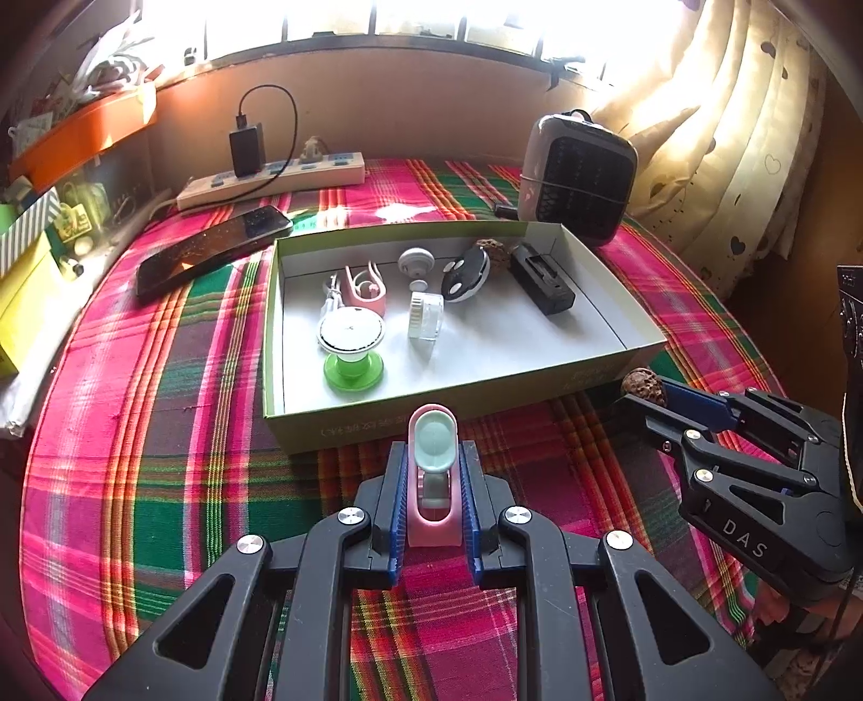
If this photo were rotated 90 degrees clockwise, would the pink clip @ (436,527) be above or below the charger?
below

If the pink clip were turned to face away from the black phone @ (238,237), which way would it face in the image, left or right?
right

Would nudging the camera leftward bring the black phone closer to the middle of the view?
yes

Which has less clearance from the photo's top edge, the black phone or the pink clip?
the black phone

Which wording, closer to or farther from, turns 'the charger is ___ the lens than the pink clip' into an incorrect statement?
closer to

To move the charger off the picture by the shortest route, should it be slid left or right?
left

